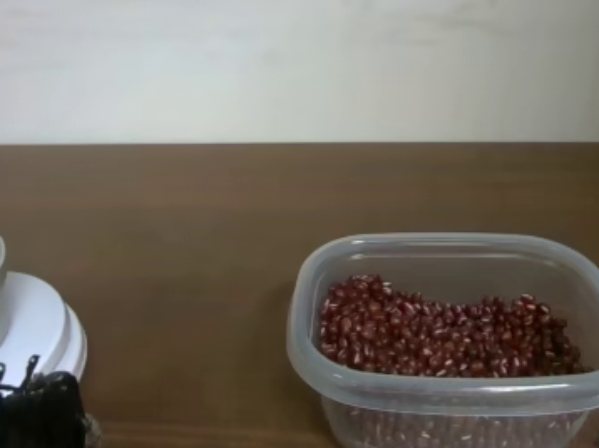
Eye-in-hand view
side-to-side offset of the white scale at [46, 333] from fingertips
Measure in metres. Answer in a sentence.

The left/right gap between the gripper fingers and the white scale at [46, 333] measures 0.172 metres left.

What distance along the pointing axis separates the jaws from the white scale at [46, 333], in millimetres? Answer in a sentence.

Looking down the gripper's axis, the fingertips are behind the white scale at [46, 333] by 172 millimetres.

